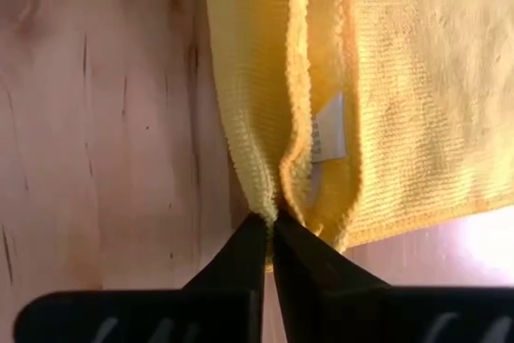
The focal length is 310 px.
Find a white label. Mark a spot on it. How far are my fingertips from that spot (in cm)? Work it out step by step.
Where the fingertips would meet: at (267, 225), depth ≈ 10.9 cm
White label: at (328, 149), depth ≈ 10.8 cm
Forward = object depth - fingertip depth = 10.8 - 10.9 = -0.1 cm
Right of the fingertips ≈ 2.2 cm
Down from the fingertips ≈ -2.7 cm
Straight-line distance = √(forward² + right² + down²) = √((-0.1)² + 2.2² + (-2.7)²) = 3.5 cm
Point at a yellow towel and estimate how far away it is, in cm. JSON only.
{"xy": [428, 62], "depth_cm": 11.3}
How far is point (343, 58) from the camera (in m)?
0.11
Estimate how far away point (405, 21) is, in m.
0.11
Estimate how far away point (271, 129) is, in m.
0.10
